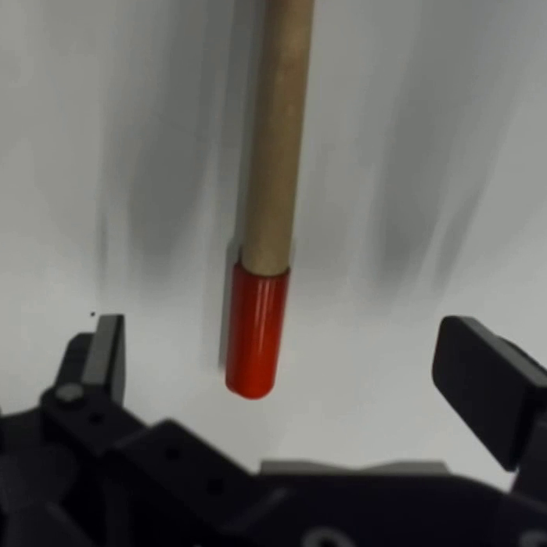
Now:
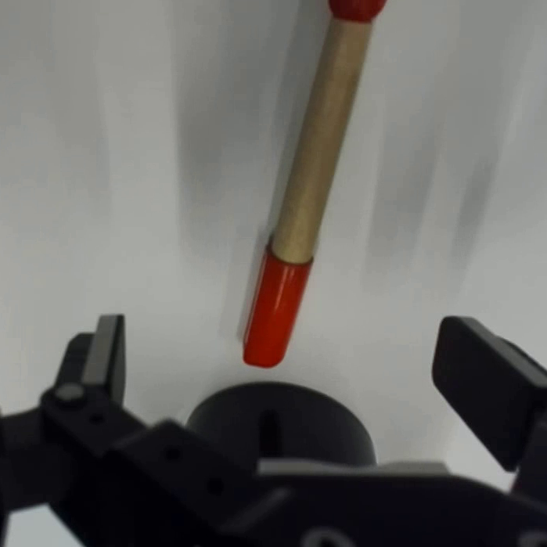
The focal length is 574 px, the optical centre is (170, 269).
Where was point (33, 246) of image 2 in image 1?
out of view
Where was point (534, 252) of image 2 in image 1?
[339, 321]
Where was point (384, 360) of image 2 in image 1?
[205, 423]
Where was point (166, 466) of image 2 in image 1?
on the gripper
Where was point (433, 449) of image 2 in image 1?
hidden
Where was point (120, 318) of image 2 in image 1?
on the gripper
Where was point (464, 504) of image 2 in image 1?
on the gripper
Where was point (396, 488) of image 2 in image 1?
on the gripper
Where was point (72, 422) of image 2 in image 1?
on the gripper
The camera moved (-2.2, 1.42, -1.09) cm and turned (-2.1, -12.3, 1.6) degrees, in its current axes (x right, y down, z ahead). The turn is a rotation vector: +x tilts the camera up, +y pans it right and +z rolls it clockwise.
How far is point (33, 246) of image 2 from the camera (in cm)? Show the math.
Same point in image 1: out of view, so can't triangulate
Depth by eye ≈ 22.7 cm
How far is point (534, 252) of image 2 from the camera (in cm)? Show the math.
Same point in image 1: (339, 321)
Lens distortion: small
With the camera's turn undone = (339, 321) rotated by (2.1, 12.3, -1.6) degrees = (485, 297)
Parallax in x = 485 - 534 = -49 px
Pixels from centre = 485 - 170 = 315 px
Depth = (focal length × move right - pixels from centre × move ahead) / parallax = (574 × (-2.2) - 315 × (-1.09)) / (-49) = (-1262.8 - (-343.35)) / (-49) = -919.45 / (-49) = 18.8 cm
